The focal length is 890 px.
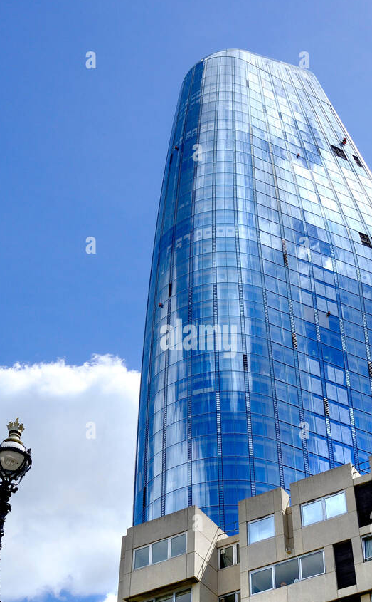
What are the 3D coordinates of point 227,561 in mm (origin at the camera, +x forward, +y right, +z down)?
(48911, 2301, 14525)

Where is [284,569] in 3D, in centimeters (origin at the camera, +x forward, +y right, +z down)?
(4458, 504, 1366)

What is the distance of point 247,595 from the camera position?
45.0 metres

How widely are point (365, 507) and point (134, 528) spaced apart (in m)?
14.4

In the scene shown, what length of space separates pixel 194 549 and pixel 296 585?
651 centimetres

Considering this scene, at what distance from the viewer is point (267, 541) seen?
46.4 meters

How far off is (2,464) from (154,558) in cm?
3801

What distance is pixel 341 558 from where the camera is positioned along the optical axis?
42.5 m

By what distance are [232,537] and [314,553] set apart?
25.3 ft

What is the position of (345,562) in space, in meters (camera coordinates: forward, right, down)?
(42.13, 7.68, 12.57)

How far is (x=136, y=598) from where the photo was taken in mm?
47599

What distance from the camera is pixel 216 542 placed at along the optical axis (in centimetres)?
4977

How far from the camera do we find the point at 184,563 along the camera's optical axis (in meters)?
47.3

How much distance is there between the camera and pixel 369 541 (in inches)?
1648

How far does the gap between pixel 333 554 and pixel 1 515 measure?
109ft

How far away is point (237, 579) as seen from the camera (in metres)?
47.9

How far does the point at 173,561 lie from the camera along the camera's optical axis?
47.8 meters
